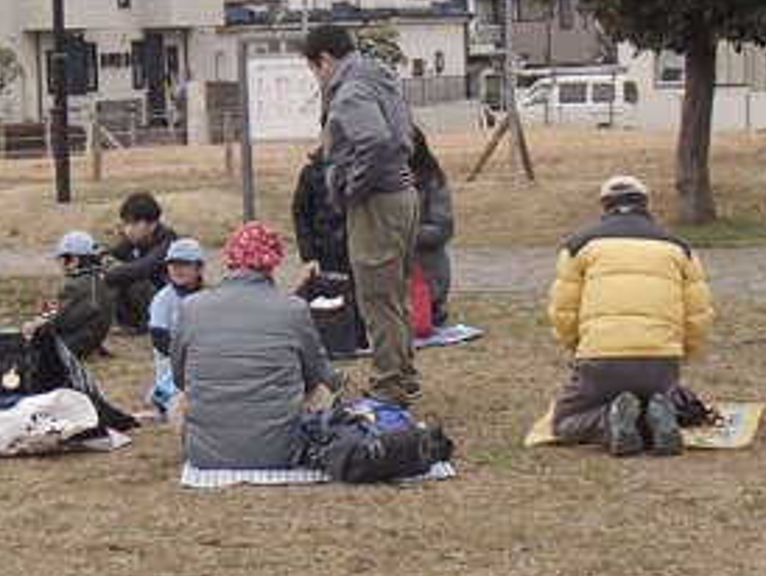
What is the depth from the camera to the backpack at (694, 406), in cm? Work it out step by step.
Edges: (675, 387), (721, 422)
Real size parallel to the image plane ≈ 24.3 cm
Apparent size = √((721 - 675)² + (422 - 387)²) = 58 px
Focal length ≈ 1790 px
Depth = focal length · real size / apparent size = 1790 · 24.3 / 58 = 749.9 cm
